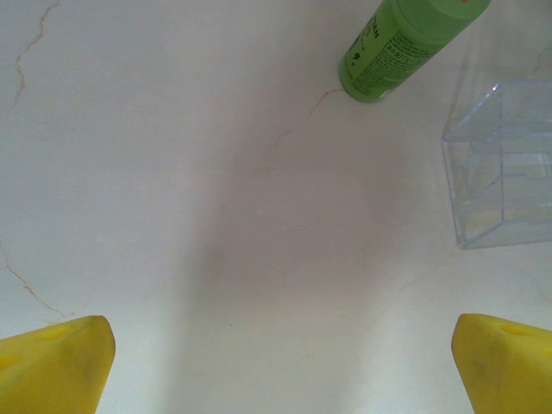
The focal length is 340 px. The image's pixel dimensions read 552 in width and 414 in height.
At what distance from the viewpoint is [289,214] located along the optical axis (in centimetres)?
25.3

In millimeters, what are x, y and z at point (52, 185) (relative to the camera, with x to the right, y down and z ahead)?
(-149, -14, 222)

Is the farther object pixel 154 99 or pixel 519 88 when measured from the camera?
pixel 519 88

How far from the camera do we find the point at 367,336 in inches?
9.92

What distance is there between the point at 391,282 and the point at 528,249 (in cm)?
13.7

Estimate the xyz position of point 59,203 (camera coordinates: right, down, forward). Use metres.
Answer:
(-0.143, -0.002, 0.222)

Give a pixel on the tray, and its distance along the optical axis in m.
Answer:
(504, 165), 0.300 m

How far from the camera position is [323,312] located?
9.75 inches

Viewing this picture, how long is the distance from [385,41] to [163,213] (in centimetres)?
18.6

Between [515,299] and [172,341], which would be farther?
[515,299]

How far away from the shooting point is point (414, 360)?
25.7 centimetres

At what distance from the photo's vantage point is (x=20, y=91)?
0.227m

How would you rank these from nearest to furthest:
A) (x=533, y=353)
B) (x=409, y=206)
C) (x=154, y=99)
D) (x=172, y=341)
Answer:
1. (x=533, y=353)
2. (x=172, y=341)
3. (x=154, y=99)
4. (x=409, y=206)

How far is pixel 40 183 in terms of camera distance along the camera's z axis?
0.221 meters

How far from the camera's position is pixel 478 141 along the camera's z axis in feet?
0.977

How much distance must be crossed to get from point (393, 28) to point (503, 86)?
0.162 meters

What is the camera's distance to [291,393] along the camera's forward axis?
23.5cm

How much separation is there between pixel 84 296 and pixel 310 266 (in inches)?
6.03
